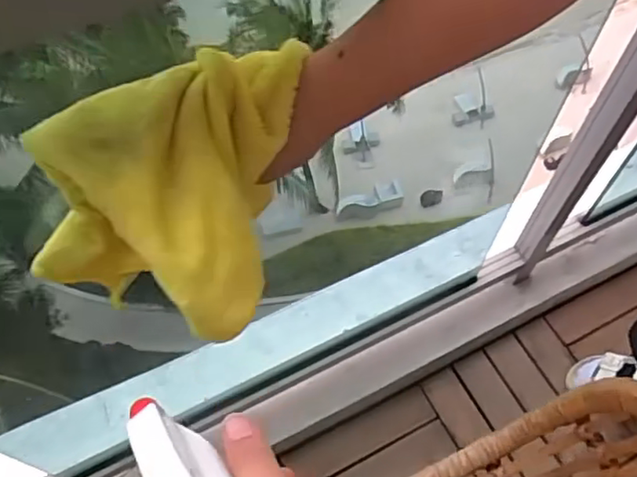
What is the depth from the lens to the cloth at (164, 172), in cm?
37.1
